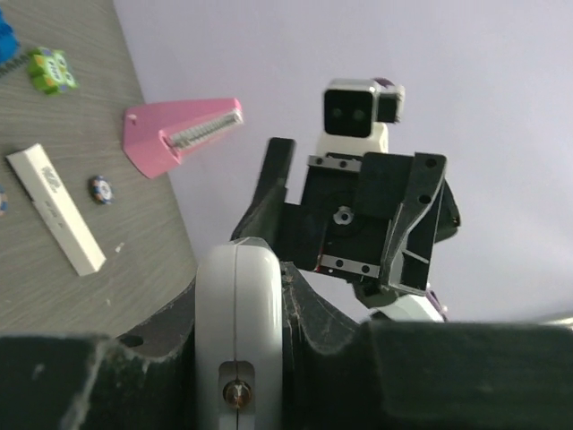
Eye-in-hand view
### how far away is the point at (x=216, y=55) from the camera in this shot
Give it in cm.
It's 79.3cm away.

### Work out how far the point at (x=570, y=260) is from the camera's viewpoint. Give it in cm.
Approximately 84.5cm.

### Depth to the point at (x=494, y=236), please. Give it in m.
It's 0.842m away.

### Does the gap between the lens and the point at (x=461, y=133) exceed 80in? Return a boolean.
False

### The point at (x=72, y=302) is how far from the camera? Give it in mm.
The depth is 409mm.

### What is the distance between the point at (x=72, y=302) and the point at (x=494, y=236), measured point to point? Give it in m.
0.802m or so.

